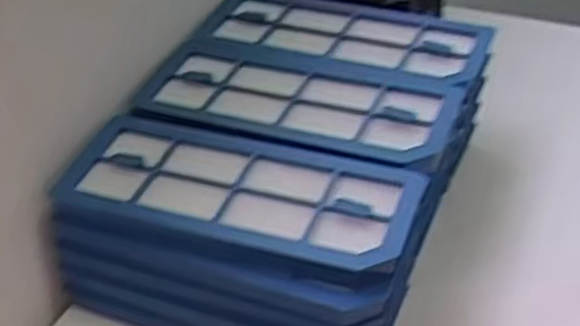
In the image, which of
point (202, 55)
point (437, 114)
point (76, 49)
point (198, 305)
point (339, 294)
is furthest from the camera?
point (76, 49)

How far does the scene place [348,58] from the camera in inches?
22.55

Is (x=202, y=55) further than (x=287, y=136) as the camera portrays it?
Yes

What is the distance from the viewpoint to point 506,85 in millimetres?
719

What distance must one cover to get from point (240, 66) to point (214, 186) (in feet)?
0.427

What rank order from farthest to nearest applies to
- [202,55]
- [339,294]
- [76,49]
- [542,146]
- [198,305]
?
[76,49], [542,146], [202,55], [198,305], [339,294]

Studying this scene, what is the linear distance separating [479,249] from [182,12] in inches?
17.03

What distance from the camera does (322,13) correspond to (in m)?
0.623

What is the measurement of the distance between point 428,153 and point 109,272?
20.7 centimetres

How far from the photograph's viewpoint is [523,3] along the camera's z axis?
2.911ft

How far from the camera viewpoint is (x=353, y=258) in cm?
42.2

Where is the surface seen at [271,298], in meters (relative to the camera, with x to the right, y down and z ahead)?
(-0.010, 0.075, 0.440)

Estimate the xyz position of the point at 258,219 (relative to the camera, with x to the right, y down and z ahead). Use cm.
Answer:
(-1.8, 3.2, 44.4)

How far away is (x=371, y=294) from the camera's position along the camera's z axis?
1.390 feet

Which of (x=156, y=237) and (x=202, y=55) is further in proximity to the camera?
(x=202, y=55)

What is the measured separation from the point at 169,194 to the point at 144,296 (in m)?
0.068

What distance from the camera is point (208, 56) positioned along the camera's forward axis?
58.4 cm

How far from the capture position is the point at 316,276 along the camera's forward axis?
1.388 feet

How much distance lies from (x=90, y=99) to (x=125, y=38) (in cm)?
43.0

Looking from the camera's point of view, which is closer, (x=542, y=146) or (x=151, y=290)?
(x=151, y=290)

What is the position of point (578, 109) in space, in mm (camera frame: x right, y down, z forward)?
(249, -45, 719)

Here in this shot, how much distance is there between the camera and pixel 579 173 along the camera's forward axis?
0.685 metres

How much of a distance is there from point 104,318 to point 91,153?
10.6 cm
